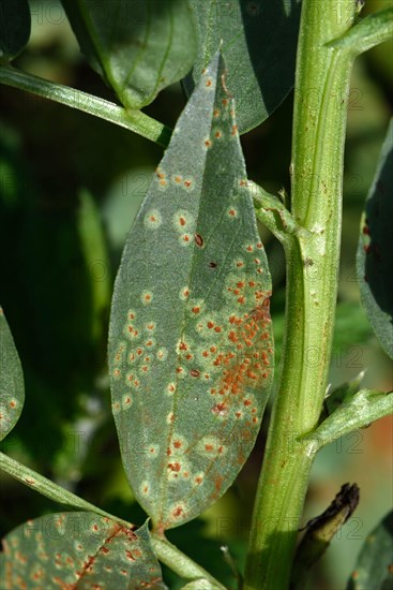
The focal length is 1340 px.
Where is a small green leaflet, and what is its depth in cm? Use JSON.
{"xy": [193, 318], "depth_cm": 17.7}
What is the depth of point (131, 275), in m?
0.172
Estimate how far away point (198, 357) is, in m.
0.179
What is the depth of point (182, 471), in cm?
18.4
